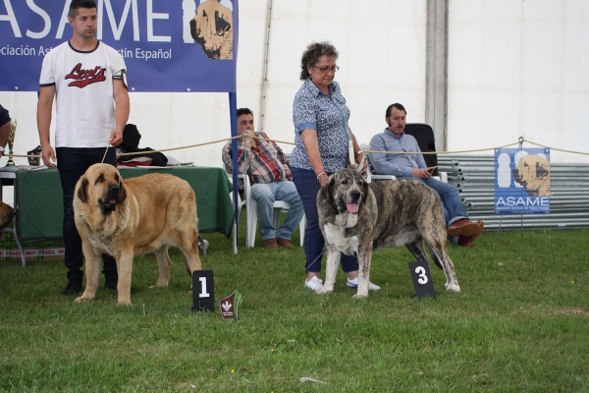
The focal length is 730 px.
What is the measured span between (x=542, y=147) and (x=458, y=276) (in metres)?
3.96

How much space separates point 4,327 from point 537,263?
514 cm

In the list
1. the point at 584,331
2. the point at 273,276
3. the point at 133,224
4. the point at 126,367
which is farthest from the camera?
the point at 273,276

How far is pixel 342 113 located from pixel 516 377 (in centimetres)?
294

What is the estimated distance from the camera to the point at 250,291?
19.5 feet

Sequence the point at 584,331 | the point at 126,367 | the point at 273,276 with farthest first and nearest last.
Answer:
the point at 273,276 > the point at 584,331 > the point at 126,367

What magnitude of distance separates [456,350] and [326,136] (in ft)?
7.84

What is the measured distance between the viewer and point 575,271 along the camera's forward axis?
700 centimetres

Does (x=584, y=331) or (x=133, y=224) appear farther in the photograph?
(x=133, y=224)

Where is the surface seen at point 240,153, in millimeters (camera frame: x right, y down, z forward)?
(-668, -533, 9156)

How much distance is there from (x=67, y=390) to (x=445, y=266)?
3.43m

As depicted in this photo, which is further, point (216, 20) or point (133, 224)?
point (216, 20)

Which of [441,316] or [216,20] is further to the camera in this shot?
[216,20]

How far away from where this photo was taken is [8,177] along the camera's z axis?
7.56 m

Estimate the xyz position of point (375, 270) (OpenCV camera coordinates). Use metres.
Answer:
(0.79, 0.72, 7.13)

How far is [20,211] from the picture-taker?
7.48 m

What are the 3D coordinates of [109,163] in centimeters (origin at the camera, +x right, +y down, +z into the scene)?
(-145, -26, 575)

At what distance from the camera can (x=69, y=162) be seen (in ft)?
18.6

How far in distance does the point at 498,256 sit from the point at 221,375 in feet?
16.3

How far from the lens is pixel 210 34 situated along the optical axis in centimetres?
789

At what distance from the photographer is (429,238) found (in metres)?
5.94

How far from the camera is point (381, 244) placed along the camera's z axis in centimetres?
595

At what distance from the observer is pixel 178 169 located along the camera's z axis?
812cm
